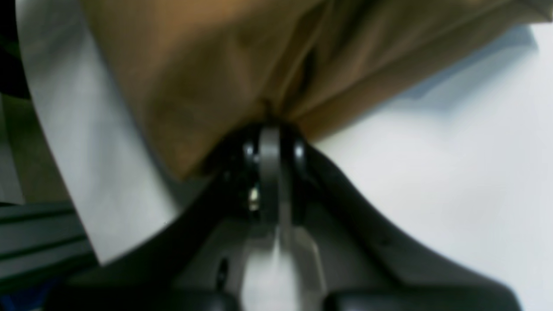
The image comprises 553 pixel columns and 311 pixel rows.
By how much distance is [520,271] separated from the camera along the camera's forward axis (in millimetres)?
110

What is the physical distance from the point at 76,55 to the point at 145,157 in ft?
0.27

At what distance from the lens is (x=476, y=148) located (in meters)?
0.11

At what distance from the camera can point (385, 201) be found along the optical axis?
0.12 metres

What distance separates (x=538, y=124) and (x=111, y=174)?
0.22 meters

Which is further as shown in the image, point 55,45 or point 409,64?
point 55,45

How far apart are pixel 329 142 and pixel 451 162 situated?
5.9cm

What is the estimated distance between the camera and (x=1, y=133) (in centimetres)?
87.2

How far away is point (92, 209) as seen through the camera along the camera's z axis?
144 millimetres

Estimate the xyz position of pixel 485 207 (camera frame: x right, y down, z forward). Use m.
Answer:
(0.099, 0.025, 0.113)

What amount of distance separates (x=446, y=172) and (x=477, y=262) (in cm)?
4.5

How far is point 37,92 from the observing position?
156 mm

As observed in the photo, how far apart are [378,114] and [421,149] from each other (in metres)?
0.03

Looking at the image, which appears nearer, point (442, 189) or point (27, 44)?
point (442, 189)

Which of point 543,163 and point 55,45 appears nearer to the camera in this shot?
point 543,163

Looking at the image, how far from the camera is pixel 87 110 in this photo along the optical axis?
0.15m

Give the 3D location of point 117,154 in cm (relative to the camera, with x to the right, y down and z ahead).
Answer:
(-9.3, 0.0, 14.3)

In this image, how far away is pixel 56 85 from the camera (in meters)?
0.15

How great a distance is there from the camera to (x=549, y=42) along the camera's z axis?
0.358 feet

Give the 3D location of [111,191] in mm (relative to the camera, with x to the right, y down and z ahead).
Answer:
(-97, 21, 143)
